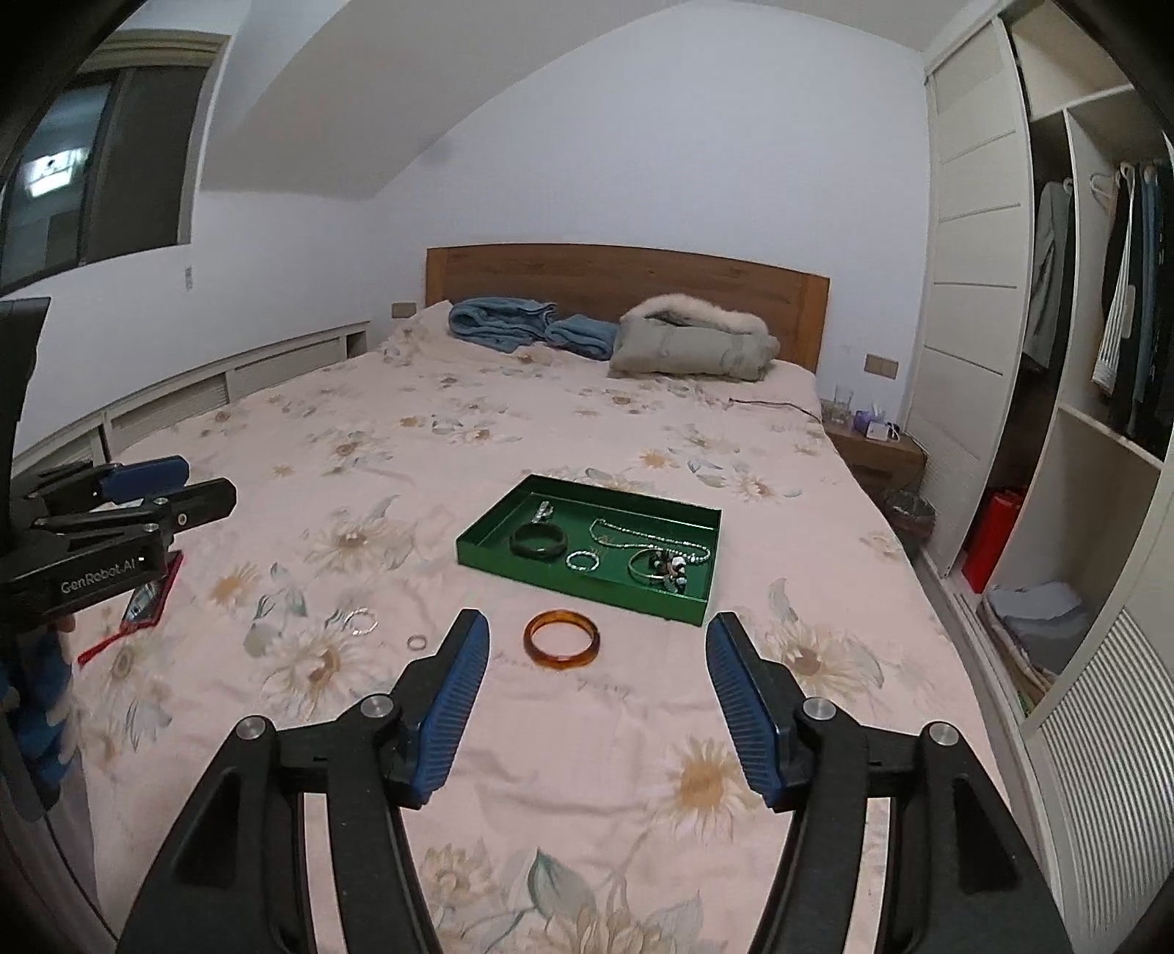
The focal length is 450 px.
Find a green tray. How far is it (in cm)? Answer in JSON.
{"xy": [483, 548], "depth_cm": 51.7}
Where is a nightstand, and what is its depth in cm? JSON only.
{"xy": [882, 465], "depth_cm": 149.4}
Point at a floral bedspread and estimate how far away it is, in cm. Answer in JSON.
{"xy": [596, 820], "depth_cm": 26.9}
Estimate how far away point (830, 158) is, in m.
1.34
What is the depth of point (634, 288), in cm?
179.1
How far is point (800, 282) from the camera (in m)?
1.60
